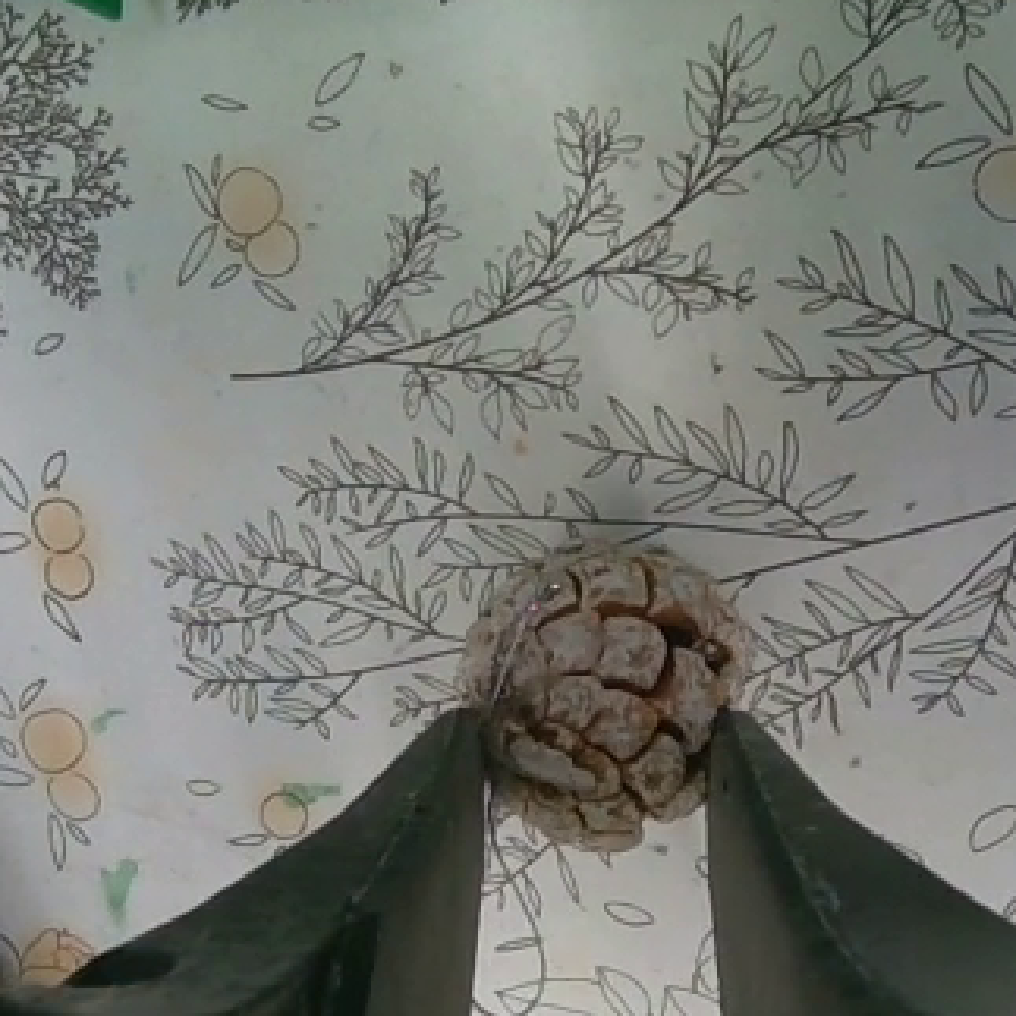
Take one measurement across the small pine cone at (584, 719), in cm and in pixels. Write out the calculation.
Actual span ~ 3.9 cm
Edges: (547, 834), (640, 550)
Span in the image = sqrt((640 - 547)**2 + (834 - 550)**2) = 299 px
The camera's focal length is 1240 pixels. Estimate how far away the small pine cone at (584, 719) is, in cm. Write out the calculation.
Depth = focal length * actual span / span in the image = 1240 * 3.9 / 299 = 16.2 cm
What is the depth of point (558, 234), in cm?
16.7
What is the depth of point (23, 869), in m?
0.212
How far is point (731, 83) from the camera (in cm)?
15.8
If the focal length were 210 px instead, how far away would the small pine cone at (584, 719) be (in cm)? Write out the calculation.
Depth = focal length * actual span / span in the image = 210 * 3.9 / 299 = 2.7 cm
